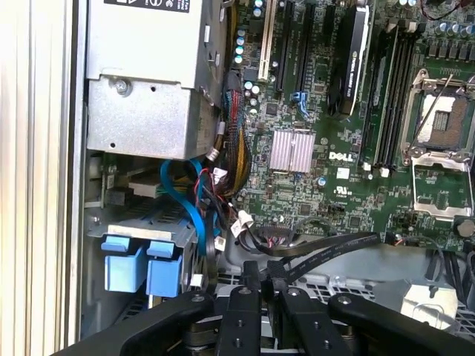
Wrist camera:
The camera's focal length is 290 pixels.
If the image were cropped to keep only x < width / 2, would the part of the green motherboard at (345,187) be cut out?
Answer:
yes
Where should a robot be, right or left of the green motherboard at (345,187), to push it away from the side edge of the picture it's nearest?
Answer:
right
